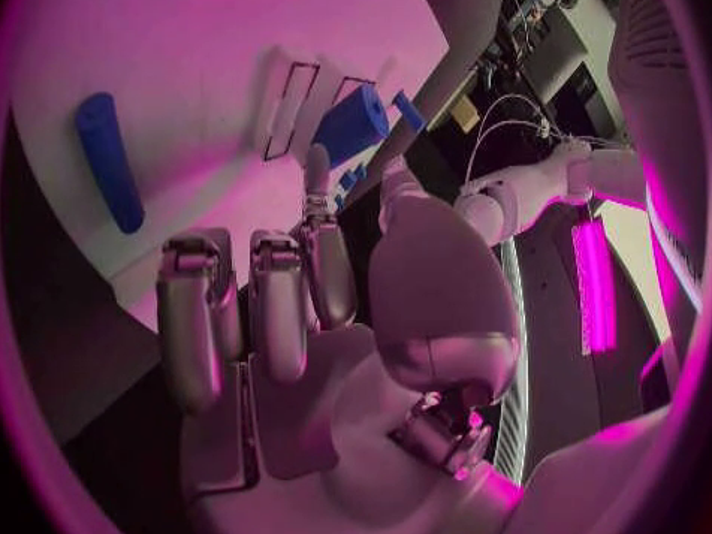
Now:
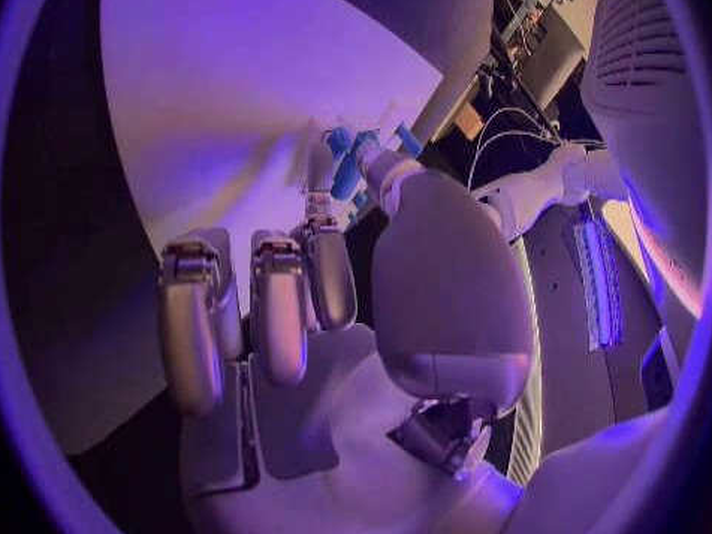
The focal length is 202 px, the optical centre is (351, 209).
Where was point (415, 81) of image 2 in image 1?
[422, 40]
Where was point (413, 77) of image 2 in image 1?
[422, 34]
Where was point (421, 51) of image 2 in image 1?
[431, 1]
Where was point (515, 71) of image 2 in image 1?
[519, 61]
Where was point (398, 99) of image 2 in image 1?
[401, 57]
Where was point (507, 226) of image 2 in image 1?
[509, 221]
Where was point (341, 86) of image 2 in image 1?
[329, 7]
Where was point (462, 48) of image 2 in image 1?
[472, 21]
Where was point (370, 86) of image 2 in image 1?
[368, 23]
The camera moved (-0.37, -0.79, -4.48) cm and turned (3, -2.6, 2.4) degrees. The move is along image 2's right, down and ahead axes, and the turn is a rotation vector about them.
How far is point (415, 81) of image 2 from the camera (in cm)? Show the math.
Same point in image 1: (422, 40)
Lens distortion: too large to triangulate
Depth by eye ≈ 22.5 cm
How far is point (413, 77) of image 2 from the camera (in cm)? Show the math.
Same point in image 1: (422, 34)
Lens distortion: too large to triangulate
Depth by eye ≈ 21.3 cm
